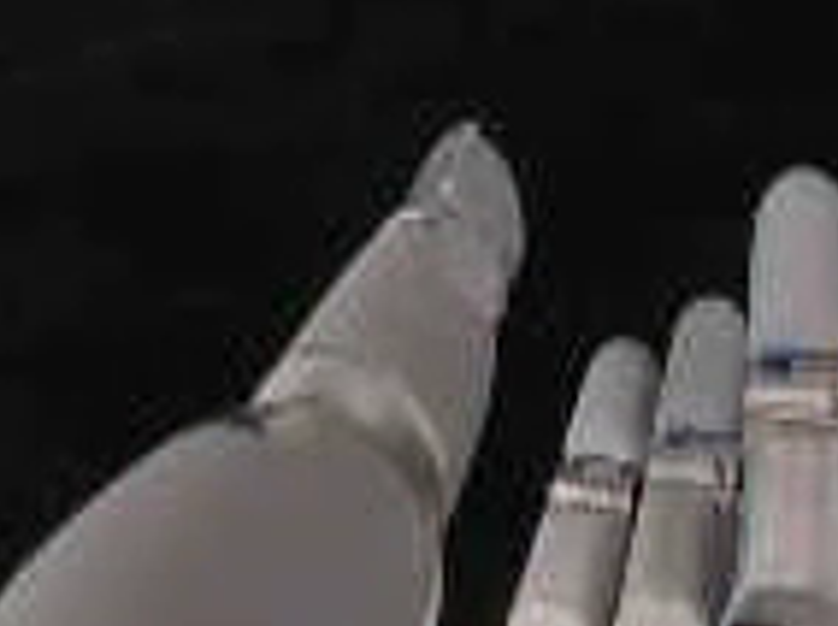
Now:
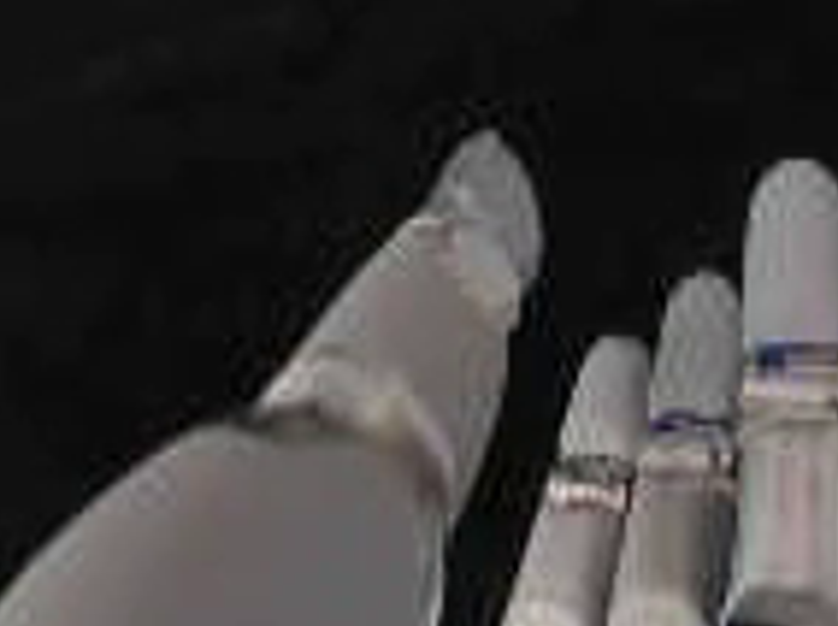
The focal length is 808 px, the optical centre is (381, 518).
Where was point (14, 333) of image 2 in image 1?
[13, 301]
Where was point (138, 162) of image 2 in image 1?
[141, 140]
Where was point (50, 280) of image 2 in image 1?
[50, 251]
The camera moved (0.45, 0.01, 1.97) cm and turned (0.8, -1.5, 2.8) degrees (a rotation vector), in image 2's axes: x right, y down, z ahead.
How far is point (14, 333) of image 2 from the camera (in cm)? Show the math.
In image 1: (13, 301)
Lens distortion: too large to triangulate
Estimated depth ~ 75.9 cm
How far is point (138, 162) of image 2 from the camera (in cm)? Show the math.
In image 1: (141, 140)
Lens distortion: too large to triangulate
Estimated depth ~ 78.9 cm
